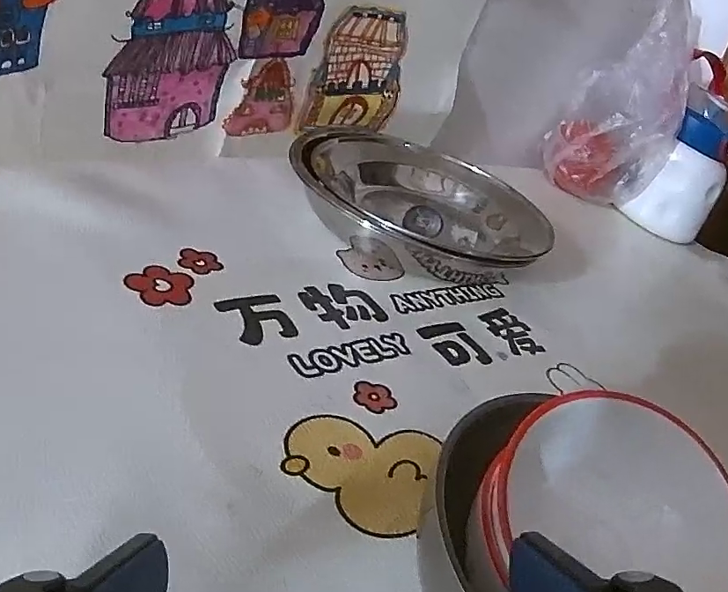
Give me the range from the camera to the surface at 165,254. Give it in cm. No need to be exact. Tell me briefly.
In camera coordinates, the surface at 165,254 has a depth of 30 cm.

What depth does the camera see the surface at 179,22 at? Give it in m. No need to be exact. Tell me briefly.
The distance from the camera to the surface at 179,22 is 0.34 m.

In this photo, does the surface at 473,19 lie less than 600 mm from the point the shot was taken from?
yep

